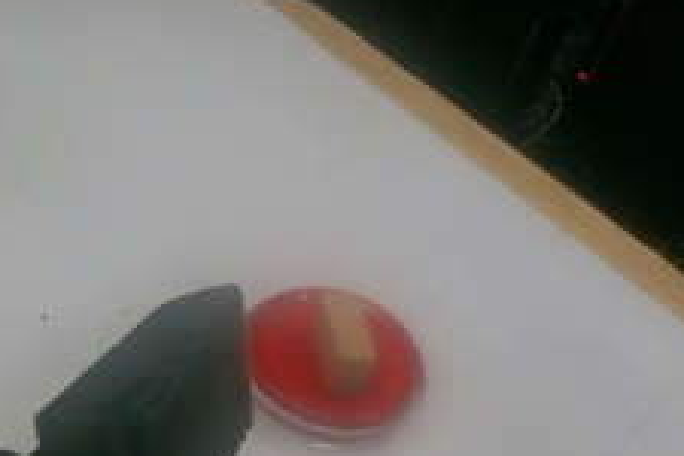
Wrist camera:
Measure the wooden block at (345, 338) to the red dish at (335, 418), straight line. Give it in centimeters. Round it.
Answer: 3 centimeters.
